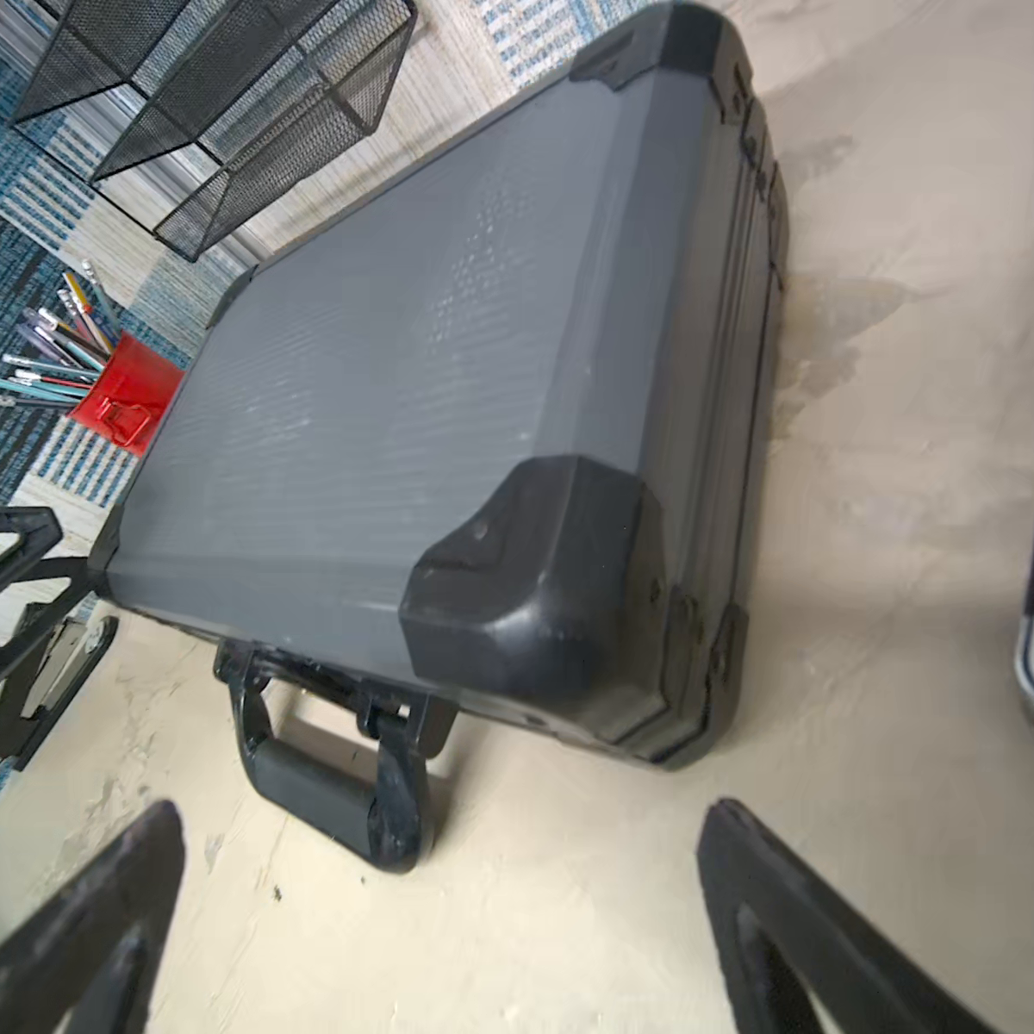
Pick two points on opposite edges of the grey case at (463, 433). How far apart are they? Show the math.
Physical size: about 20.2 cm
Opposite edges: (399, 689), (553, 78)
Size in pixels = sqrt((553 - 399)^2 + (689 - 78)^2) = 630 px
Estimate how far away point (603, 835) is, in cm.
18.6
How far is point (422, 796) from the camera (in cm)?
21.1
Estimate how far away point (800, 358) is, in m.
0.215
